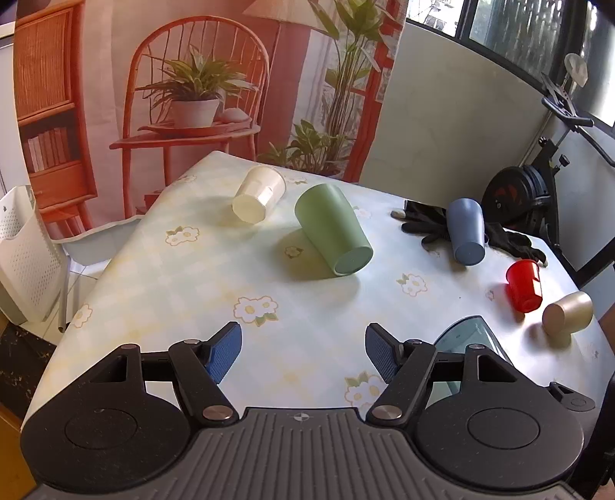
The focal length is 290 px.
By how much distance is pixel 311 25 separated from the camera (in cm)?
62.2

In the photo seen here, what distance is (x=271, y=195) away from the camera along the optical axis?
361 millimetres

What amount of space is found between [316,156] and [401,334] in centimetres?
83.1

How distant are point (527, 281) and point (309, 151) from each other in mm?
809

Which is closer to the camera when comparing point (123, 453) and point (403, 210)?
point (123, 453)

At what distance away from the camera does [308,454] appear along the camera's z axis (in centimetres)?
4.7

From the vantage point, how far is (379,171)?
1.377 m

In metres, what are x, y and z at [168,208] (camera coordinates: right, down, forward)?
(-0.188, -0.073, 0.369)

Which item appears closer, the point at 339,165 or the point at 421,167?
the point at 339,165

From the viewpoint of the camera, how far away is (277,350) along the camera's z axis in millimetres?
247

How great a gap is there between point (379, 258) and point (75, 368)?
1.212 feet

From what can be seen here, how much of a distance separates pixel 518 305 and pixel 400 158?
1.155m

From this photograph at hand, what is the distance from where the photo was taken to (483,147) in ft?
3.966

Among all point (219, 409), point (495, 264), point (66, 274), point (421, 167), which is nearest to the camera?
point (219, 409)

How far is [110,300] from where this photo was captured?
24.0cm

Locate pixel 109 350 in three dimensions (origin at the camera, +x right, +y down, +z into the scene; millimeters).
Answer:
(-171, 80, 204)

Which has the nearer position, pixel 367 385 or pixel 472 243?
pixel 367 385

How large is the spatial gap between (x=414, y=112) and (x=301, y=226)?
1.139 metres

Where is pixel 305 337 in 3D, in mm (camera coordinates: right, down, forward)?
(3, 73, 261)

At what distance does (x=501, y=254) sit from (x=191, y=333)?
1.739 feet

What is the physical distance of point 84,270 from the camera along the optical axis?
798mm

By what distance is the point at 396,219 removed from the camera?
459 millimetres

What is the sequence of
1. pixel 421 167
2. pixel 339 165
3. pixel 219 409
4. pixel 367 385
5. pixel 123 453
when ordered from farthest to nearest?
pixel 421 167, pixel 339 165, pixel 367 385, pixel 219 409, pixel 123 453
